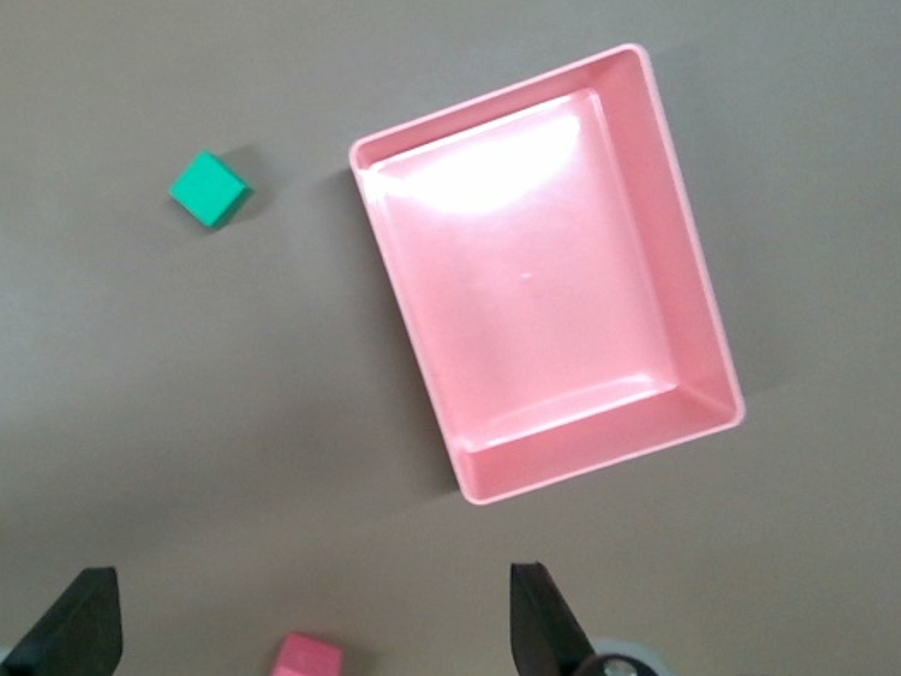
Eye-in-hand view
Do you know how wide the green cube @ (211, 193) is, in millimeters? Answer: Around 54mm across.
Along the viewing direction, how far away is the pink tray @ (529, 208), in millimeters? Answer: It's 620mm away.
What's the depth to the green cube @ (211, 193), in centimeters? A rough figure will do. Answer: Somewhere near 59cm.
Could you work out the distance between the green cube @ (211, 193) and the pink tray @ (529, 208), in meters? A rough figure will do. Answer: About 0.29m apart.
